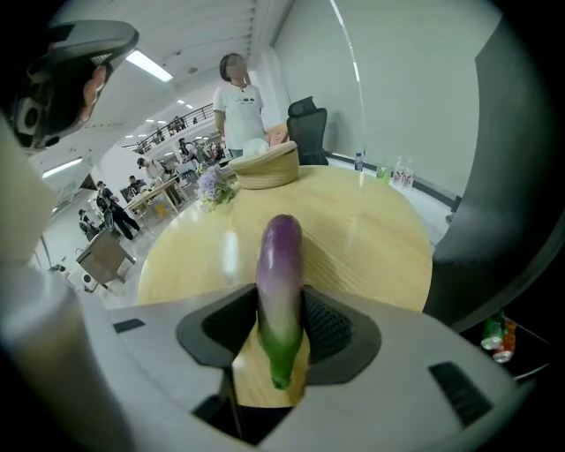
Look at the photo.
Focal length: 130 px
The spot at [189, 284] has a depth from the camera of 0.15 m.
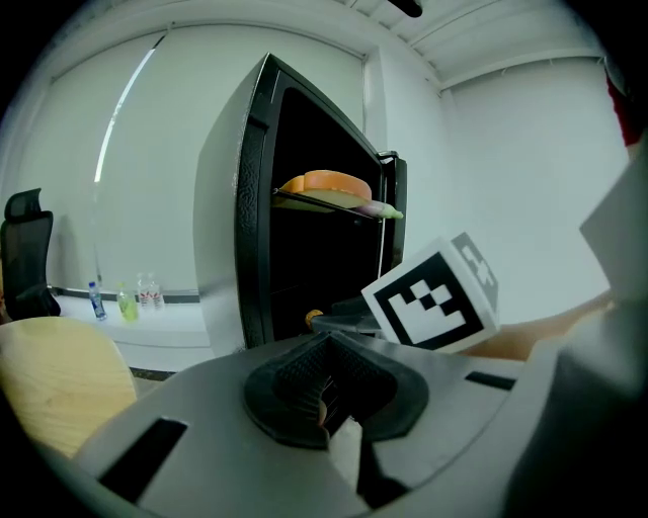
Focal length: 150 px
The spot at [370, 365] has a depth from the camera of 0.06 m.
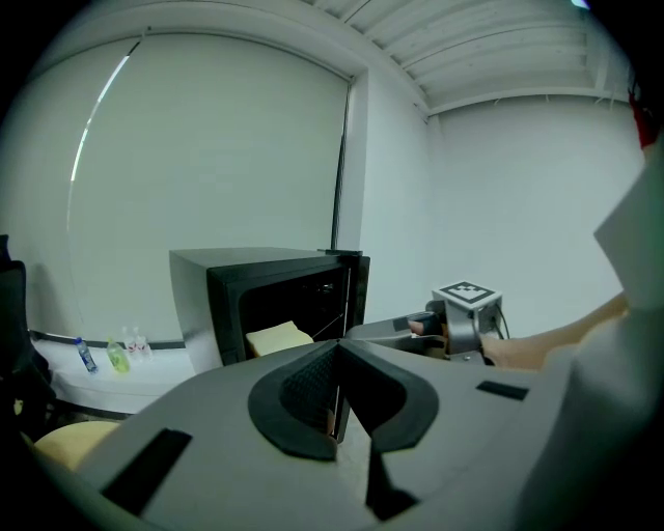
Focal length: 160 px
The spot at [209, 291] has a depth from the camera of 0.14 m.
